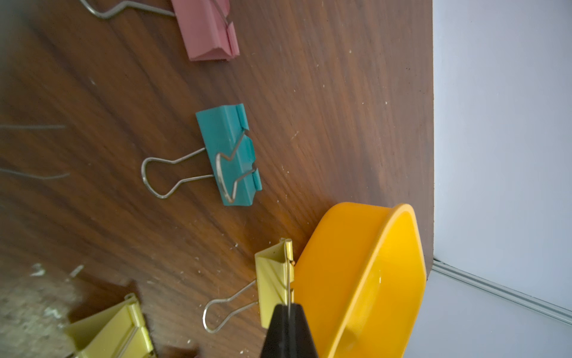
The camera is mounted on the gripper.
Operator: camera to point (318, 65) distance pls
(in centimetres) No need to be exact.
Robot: I'd estimate 17 cm.
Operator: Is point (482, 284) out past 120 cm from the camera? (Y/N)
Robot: N
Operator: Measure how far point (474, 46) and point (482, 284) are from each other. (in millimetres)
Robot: Roughly 661 mm.
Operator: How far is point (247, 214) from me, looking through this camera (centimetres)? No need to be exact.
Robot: Depth: 14 cm.
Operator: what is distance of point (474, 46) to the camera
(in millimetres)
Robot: 299 mm from the camera.
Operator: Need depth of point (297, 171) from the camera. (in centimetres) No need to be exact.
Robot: Estimated at 17 cm.
